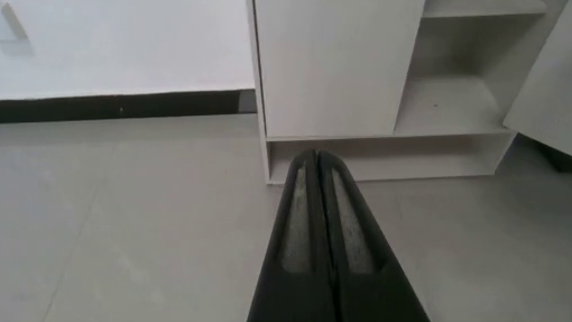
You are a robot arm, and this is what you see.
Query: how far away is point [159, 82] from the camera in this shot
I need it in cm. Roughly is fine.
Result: 86 cm
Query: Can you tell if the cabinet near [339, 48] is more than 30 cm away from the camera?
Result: Yes
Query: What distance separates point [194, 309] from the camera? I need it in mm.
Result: 582 mm
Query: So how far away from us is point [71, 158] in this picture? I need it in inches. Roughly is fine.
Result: 32 in
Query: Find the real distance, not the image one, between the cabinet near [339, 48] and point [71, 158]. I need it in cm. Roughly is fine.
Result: 64 cm
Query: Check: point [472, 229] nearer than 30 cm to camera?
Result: No
